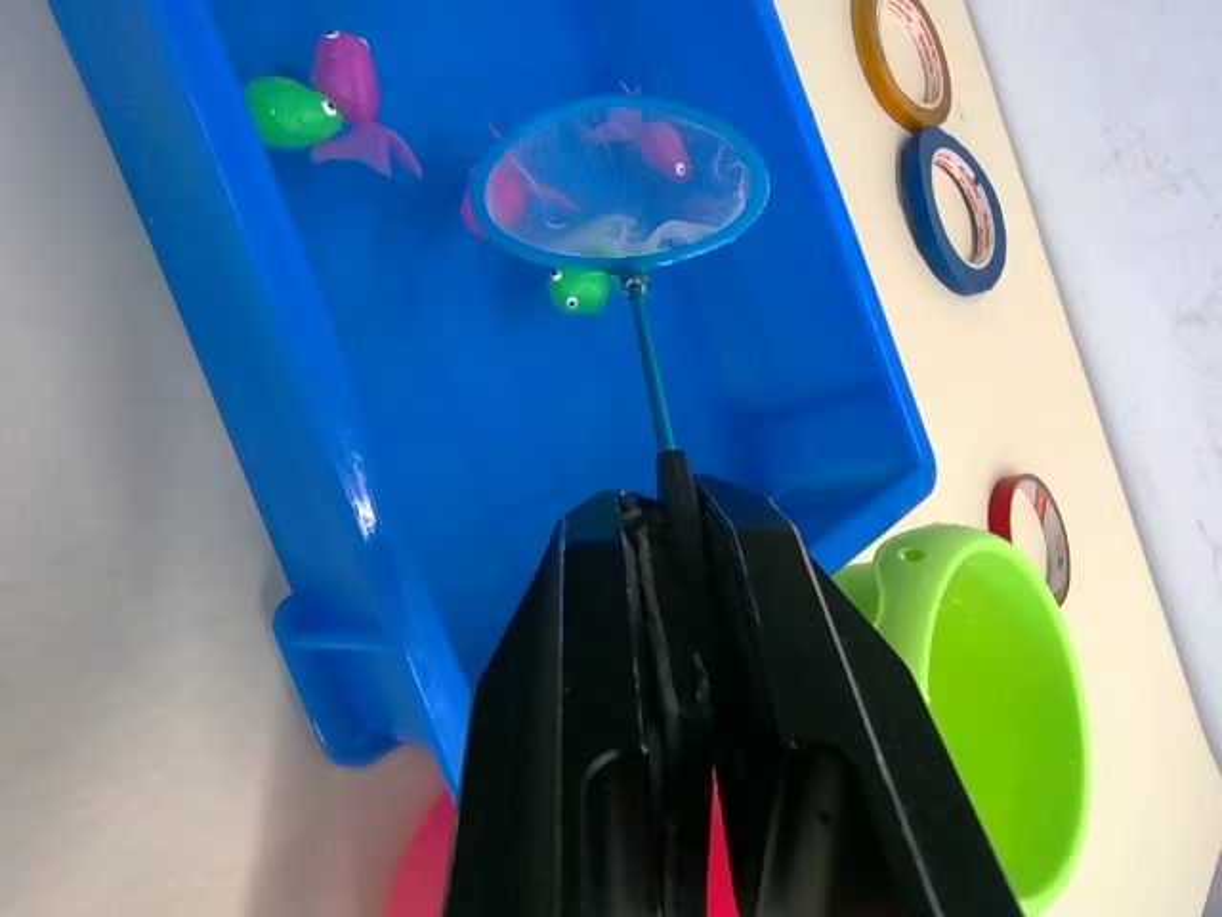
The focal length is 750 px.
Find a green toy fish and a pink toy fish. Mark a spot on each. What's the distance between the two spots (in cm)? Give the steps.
Green toy fish: pixel (294, 115), depth ≈ 18.1 cm
Pink toy fish: pixel (346, 77), depth ≈ 19.0 cm
Offset in the image plane ≈ 1.7 cm
Depth offset = 19.0 − 18.1 = 0.9 cm
Total distance = √(offset in the image plane² + depth offset²) = √(1.7² + 0.9²) = 1.9 cm
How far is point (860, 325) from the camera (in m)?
0.254
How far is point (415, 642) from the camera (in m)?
0.131
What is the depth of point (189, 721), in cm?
16.9
